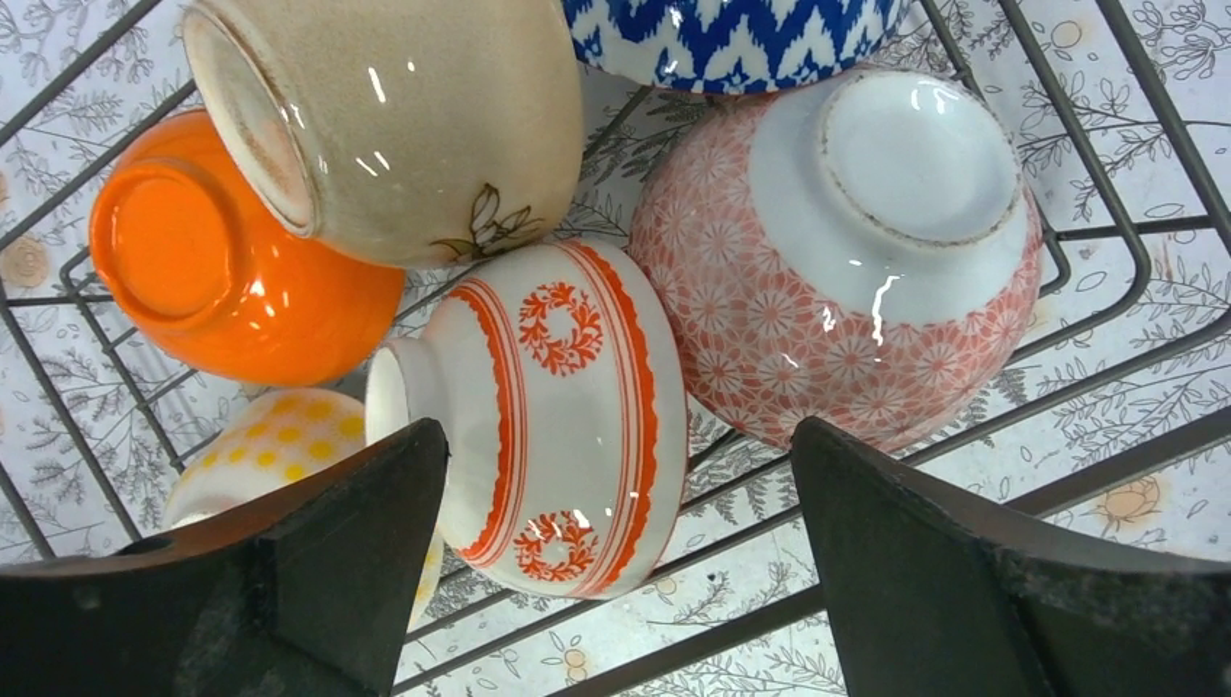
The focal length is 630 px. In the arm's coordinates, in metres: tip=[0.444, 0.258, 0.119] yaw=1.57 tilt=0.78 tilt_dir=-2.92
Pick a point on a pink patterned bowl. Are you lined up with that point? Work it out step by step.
Pink patterned bowl: pixel (835, 246)
Going straight down, the gripper lands at: (620, 429)
Error right in the picture ≈ 0.048 m
Error up in the picture ≈ 0.043 m
Picture right, in the arm's axes = (cos(yaw), sin(yaw)) = (cos(1.57), sin(1.57)) = (0.001, 1.000)
Picture up, in the arm's axes = (-sin(yaw), cos(yaw)) = (-1.000, 0.001)
Move = error right × picture right + error up × picture up = 0.048 × (0.001, 1.000) + 0.043 × (-1.000, 0.001) = (-0.043, 0.048) m
New position = tip + move = (0.444, 0.258) + (-0.043, 0.048) = (0.401, 0.306) m
Length of the move = √((-0.043)² + 0.048²) = 0.064 m
Lined up (within 0.02 m)? 0.064 ≥ 0.02, so no
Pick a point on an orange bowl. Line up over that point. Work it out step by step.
Orange bowl: pixel (250, 301)
Going straight down, the gripper lands at: (620, 429)
Error right in the picture ≈ -0.138 m
Error up in the picture ≈ 0.030 m
Picture right, in the arm's axes = (cos(yaw), sin(yaw)) = (cos(1.57), sin(1.57)) = (0.001, 1.000)
Picture up, in the arm's axes = (-sin(yaw), cos(yaw)) = (-1.000, 0.001)
Move = error right × picture right + error up × picture up = -0.138 × (0.001, 1.000) + 0.030 × (-1.000, 0.001) = (-0.030, -0.138) m
New position = tip + move = (0.444, 0.258) + (-0.030, -0.138) = (0.414, 0.120) m
Length of the move = √((-0.030)² + (-0.138)²) = 0.141 m
Lined up already (within 0.02 m)? 0.141 ≥ 0.02, so no
